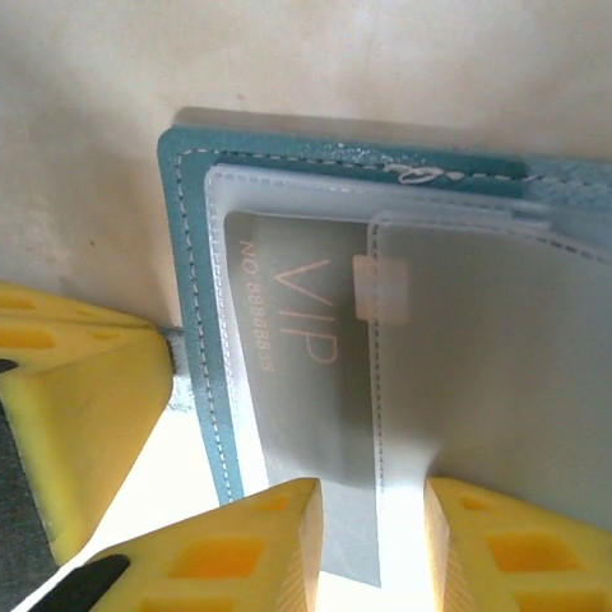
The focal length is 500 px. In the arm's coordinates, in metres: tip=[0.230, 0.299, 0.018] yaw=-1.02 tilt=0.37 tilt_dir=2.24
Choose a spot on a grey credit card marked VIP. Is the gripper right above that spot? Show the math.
Grey credit card marked VIP: pixel (305, 349)
Spot straight below the gripper: (382, 486)
Gap right in the image ≈ -0.014 m
Gap up in the image ≈ 0.029 m
Image right, in the arm's axes = (cos(yaw), sin(yaw)) = (cos(-1.02), sin(-1.02)) = (0.523, -0.852)
Image up, in the arm's axes = (-sin(yaw), cos(yaw)) = (0.852, 0.523)
Move = gap right × image right + gap up × image up = -0.014 × (0.523, -0.852) + 0.029 × (0.852, 0.523) = (0.017, 0.027) m
Goal = tip + move = (0.230, 0.299) + (0.017, 0.027) = (0.247, 0.326) m
Distance to move = √(0.017² + 0.027²) = 0.032 m
Lined up (within 0.02 m)? 0.032 ≥ 0.02, so no
